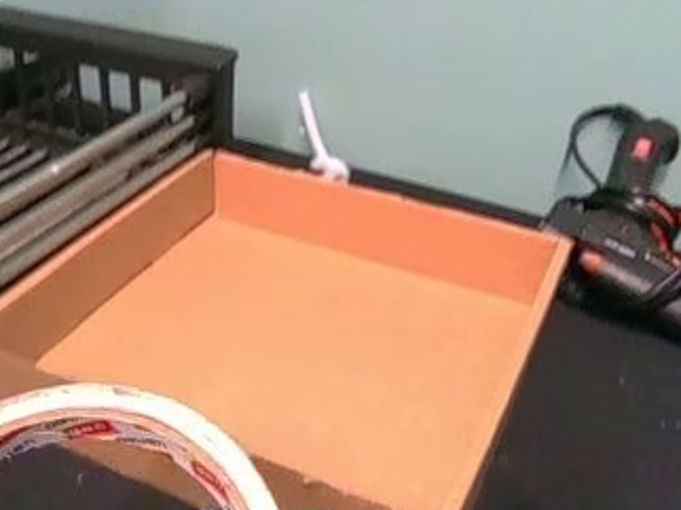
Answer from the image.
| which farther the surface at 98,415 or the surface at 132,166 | the surface at 132,166 |
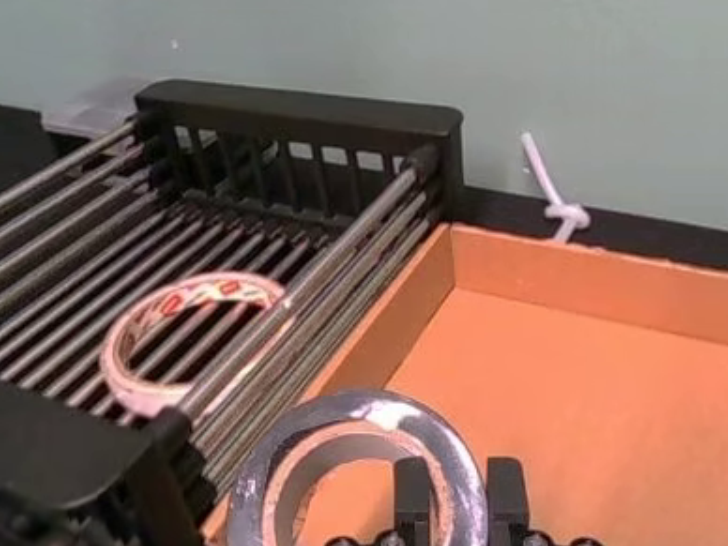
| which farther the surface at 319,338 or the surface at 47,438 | the surface at 319,338 |
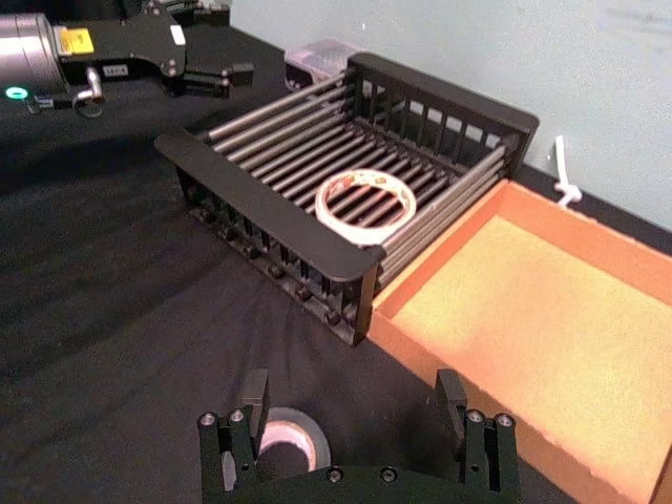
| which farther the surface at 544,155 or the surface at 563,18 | the surface at 544,155 |
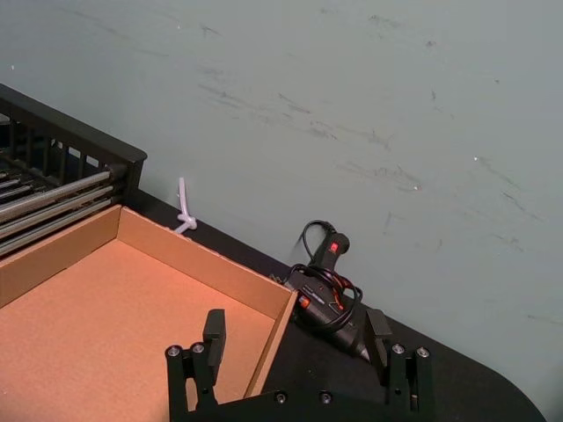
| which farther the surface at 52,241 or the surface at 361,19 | the surface at 361,19 |
